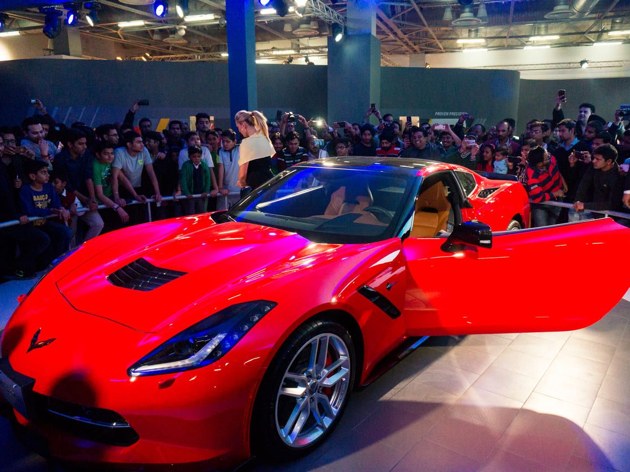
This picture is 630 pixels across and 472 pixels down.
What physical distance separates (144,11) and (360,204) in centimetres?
1820

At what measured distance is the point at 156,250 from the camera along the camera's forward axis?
105 inches

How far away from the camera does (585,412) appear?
2621 mm

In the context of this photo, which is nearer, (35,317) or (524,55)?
(35,317)

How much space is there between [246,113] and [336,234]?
3145mm

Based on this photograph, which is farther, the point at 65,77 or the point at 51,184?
the point at 65,77

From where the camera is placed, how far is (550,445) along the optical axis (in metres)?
2.34

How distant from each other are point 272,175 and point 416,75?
44.6 feet

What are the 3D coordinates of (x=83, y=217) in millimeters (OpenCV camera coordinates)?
(-2751, -224, 5386)

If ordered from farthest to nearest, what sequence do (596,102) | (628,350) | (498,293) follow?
(596,102) → (628,350) → (498,293)

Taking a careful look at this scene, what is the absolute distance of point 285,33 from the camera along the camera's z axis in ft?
74.8

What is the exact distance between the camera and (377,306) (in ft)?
8.06

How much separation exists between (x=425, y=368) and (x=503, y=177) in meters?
2.80

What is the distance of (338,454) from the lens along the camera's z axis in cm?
225

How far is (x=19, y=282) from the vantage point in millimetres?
4862

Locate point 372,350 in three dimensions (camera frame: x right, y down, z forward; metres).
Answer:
(0.33, 0.65, 2.50)

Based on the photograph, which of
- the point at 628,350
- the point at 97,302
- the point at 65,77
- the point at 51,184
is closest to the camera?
the point at 97,302

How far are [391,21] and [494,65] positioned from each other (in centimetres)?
977

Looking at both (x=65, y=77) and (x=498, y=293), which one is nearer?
(x=498, y=293)

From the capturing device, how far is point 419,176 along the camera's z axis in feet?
10.2

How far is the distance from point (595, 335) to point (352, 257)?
2586mm

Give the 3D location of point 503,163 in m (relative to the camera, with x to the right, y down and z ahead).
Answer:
(2.78, -1.08, 6.50)

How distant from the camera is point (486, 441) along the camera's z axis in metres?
2.37
